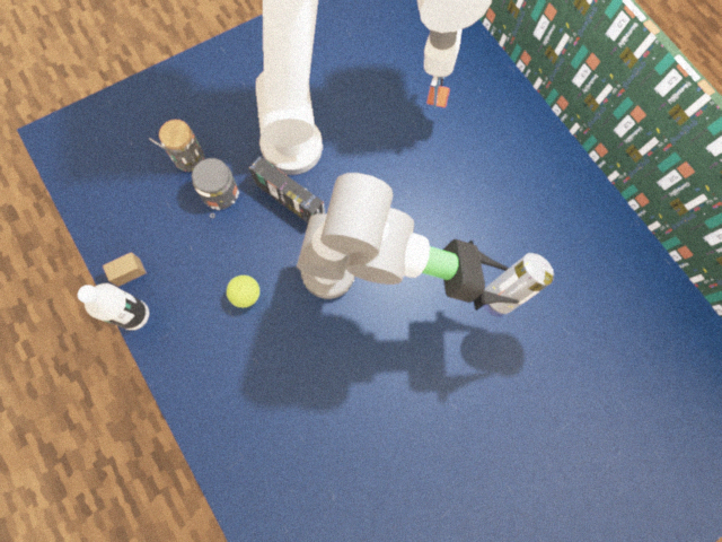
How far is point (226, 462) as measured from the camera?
1.000m

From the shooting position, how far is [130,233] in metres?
1.120

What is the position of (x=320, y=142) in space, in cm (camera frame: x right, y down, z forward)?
(-9.4, -30.2, 116.5)

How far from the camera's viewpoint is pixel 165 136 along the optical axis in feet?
3.476

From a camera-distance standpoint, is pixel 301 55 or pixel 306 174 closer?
pixel 301 55

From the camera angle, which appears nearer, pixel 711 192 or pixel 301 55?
pixel 301 55

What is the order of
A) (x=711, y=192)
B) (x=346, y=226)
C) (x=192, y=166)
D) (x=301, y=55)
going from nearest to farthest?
(x=346, y=226) → (x=301, y=55) → (x=711, y=192) → (x=192, y=166)

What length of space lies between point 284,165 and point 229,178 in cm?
13.7

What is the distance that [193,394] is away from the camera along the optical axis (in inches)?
40.64

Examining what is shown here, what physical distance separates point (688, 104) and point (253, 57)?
977 mm

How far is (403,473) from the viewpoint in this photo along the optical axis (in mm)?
1009

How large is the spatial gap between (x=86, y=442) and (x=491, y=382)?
4.711ft

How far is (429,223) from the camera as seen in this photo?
1.158 m

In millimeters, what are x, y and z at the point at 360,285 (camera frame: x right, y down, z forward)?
(-1, 32, 1111)

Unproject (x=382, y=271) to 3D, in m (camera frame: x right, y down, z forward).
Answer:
(0.033, 0.001, 0.752)

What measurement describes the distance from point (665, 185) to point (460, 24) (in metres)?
0.610

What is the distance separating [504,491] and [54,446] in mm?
1526

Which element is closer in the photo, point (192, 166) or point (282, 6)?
point (282, 6)

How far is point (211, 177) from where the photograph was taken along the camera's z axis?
1.060m

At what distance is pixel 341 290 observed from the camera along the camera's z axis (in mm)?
1070

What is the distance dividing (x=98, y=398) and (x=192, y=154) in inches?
43.70

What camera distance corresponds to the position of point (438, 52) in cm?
90.0

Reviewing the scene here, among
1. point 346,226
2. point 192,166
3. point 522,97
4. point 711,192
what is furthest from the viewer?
point 522,97
